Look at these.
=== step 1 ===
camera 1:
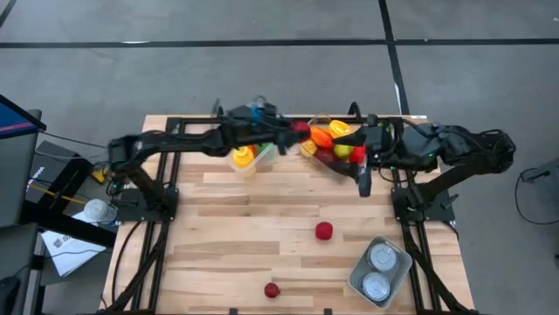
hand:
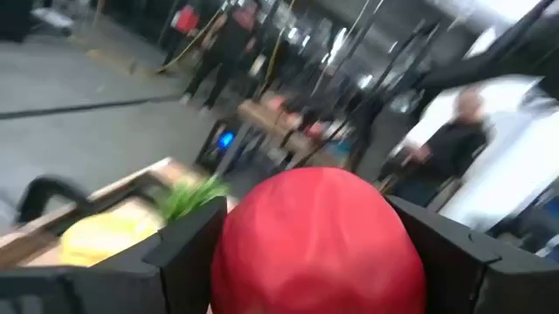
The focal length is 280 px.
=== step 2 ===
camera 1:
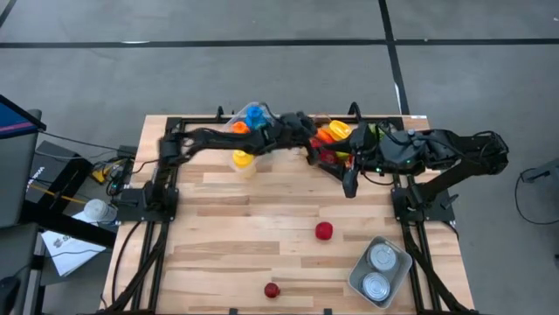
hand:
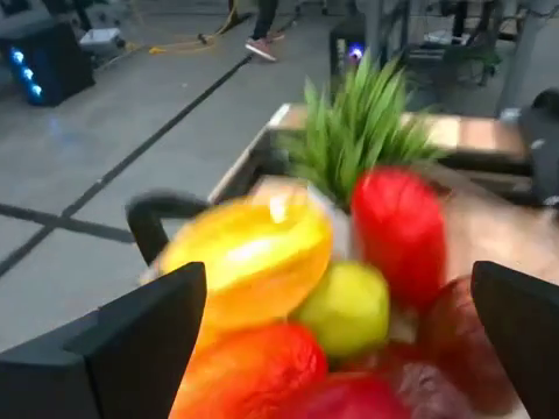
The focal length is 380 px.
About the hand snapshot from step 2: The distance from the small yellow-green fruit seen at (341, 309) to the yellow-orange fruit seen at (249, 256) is 7 cm.
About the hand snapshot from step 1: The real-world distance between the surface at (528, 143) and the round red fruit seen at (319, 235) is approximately 459 cm.
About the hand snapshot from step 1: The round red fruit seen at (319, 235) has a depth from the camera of 7 cm.
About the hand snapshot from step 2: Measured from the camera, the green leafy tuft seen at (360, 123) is 26 cm away.
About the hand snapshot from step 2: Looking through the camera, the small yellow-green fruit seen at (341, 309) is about 22 cm away.
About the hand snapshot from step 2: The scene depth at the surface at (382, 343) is 22 cm.
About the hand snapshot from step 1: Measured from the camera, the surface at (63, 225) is 41 cm away.
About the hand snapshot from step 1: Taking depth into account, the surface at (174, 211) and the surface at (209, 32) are 402 cm apart.
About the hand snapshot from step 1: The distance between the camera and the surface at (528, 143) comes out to 348 cm.
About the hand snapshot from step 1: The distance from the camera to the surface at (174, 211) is 41 cm.
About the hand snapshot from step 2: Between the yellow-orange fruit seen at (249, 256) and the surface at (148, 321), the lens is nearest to the surface at (148, 321).
